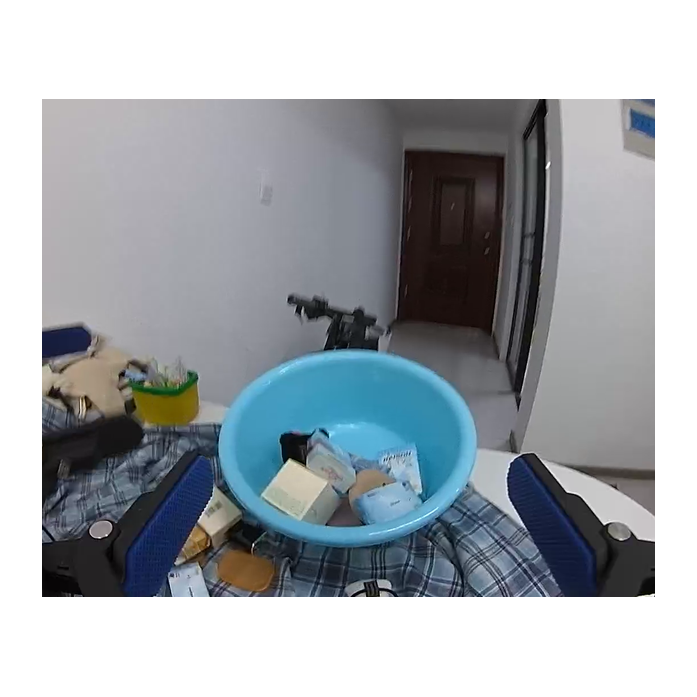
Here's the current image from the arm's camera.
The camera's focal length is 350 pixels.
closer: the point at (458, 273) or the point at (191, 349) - the point at (191, 349)
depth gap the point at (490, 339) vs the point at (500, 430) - 6.1 ft
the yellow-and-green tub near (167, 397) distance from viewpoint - 1.9 ft
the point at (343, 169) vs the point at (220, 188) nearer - the point at (220, 188)
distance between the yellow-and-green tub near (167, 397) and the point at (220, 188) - 2.8 ft
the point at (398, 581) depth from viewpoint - 1.0 ft
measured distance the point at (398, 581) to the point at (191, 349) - 3.4 ft
